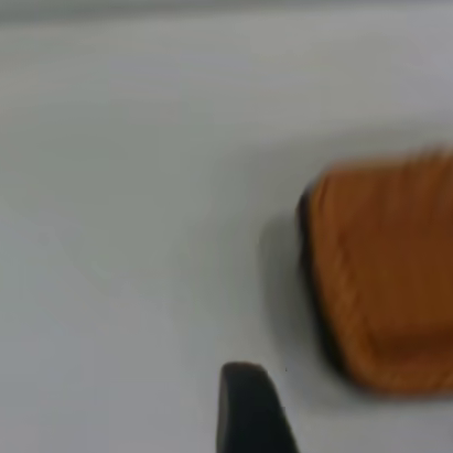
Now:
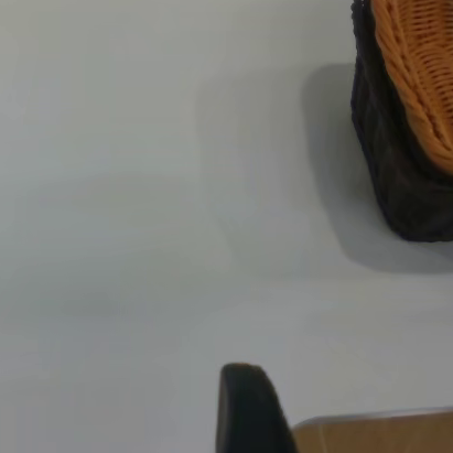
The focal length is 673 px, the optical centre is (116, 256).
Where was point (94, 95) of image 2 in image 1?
[77, 246]
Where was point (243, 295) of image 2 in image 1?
[206, 438]
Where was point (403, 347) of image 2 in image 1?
out of view
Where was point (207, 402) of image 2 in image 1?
out of view
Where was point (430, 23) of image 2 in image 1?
[364, 203]
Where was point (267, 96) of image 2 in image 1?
[227, 243]
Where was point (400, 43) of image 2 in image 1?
[332, 259]
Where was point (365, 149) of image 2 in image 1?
[309, 301]
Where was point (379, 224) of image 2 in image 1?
[319, 367]
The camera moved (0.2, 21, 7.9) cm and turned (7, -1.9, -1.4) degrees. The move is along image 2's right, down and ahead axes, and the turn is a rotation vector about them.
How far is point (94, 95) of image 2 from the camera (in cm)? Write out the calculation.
In image 1: (77, 246)
Lens distortion: small
With the camera's turn undone = (77, 246) rotated by (-7, 1.9, 1.4) degrees = (98, 328)
Parallax in y = 328 - 95 = 233 px
Pixels from centre = 328 - 256 = 72 px
Depth = (focal length × move down - pixels from centre × move ahead) / parallax = (673 × 21 - 72 × 7.9) / 233 = (14133 - 568.8) / 233 = 13564.2 / 233 = 58.2 cm
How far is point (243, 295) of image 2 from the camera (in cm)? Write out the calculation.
In image 1: (206, 438)
Lens distortion: small
With the camera's turn undone = (206, 438) rotated by (-7, 1.9, 1.4) degrees = (227, 533)
Parallax in y = 533 - 295 = 238 px
Pixels from centre = 533 - 256 = 277 px
Depth = (focal length × move down - pixels from centre × move ahead) / parallax = (673 × 21 - 277 × 7.9) / 238 = (14133 - 2188.3) / 238 = 11944.7 / 238 = 50.2 cm
